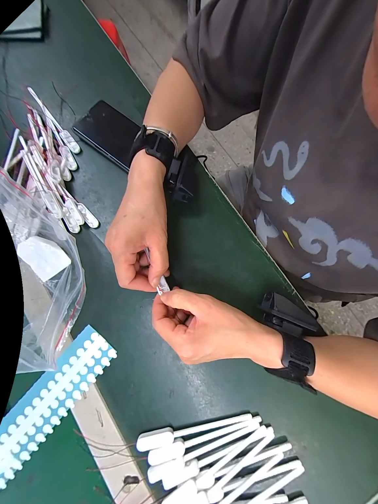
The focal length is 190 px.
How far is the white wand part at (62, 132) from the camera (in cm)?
31.1
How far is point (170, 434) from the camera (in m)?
0.229
